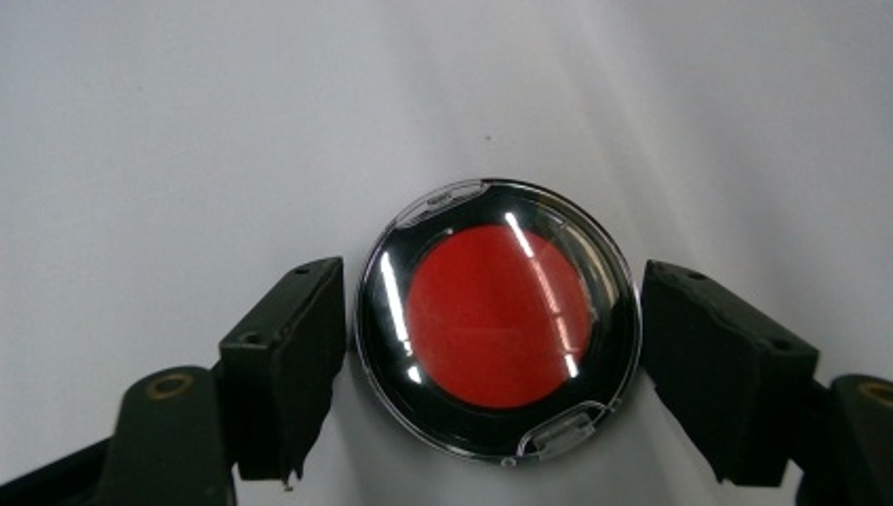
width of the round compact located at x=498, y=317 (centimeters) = 5.7
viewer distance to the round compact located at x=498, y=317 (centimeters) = 9.9
